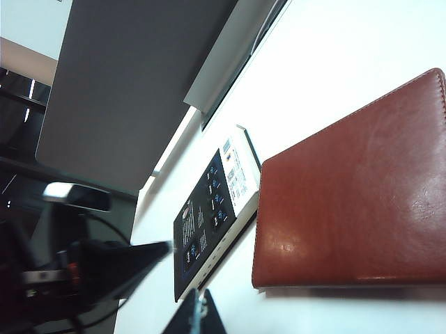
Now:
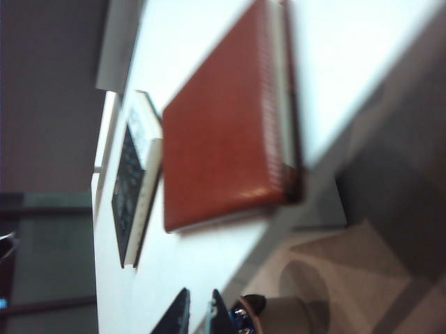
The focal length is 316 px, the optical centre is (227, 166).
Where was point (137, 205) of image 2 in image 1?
[215, 248]
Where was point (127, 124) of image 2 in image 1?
[217, 155]
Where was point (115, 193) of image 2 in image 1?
[182, 216]
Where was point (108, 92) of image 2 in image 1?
[192, 107]
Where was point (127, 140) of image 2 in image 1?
[213, 171]
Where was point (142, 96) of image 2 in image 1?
[242, 133]
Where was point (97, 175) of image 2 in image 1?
[152, 178]
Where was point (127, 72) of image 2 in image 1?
[220, 95]
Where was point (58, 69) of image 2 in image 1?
[153, 75]
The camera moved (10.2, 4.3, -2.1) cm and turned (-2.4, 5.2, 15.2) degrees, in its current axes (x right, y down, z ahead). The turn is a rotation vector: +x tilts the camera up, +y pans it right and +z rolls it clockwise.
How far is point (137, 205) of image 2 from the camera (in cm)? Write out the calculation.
In image 1: (215, 248)
Lens distortion: small
With the camera's turn undone = (215, 248) rotated by (2.4, -5.2, -15.2) degrees = (207, 239)
Disparity in x = 207 − 137 = 70 px
Pixels from centre = 207 − 227 = -20 px
Depth = (focal length × move right − pixels from centre × move ahead) ÷ disparity = (316 × 10.2 − (-20) × (-2.1)) ÷ 70 = (3223.2 − 42) ÷ 70 = 3181.2 ÷ 70 = 45.4 cm
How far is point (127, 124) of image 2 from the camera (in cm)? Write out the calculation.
In image 1: (217, 155)
Lens distortion: small
With the camera's turn undone = (217, 155) rotated by (2.4, -5.2, -15.2) degrees = (184, 149)
Disparity in x = 184 − 127 = 57 px
Pixels from centre = 184 − 227 = -43 px
Depth = (focal length × move right − pixels from centre × move ahead) ÷ disparity = (316 × 10.2 − (-43) × (-2.1)) ÷ 57 = (3223.2 − 90.3) ÷ 57 = 3132.9 ÷ 57 = 55.0 cm
